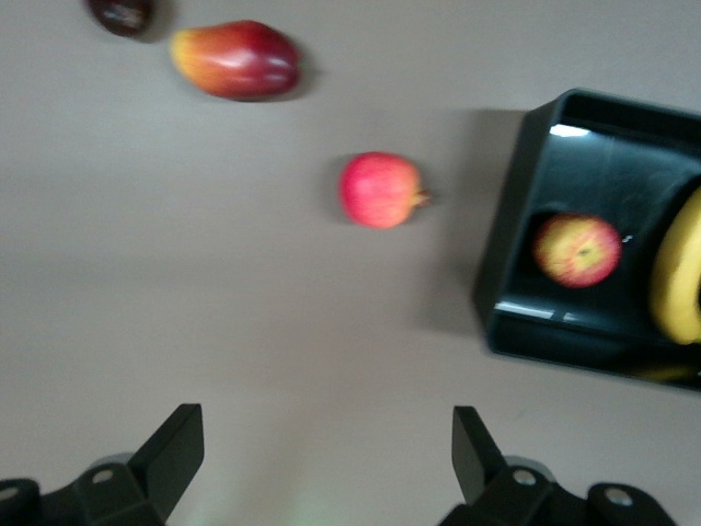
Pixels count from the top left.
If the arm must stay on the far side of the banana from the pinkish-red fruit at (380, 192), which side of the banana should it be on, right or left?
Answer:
right
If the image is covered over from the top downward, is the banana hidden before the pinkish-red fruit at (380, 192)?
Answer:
no
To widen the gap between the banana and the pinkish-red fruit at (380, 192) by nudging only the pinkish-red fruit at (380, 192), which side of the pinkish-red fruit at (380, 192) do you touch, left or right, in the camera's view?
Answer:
right
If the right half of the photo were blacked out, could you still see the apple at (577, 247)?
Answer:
no
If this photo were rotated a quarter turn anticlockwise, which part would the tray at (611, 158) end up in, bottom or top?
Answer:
top
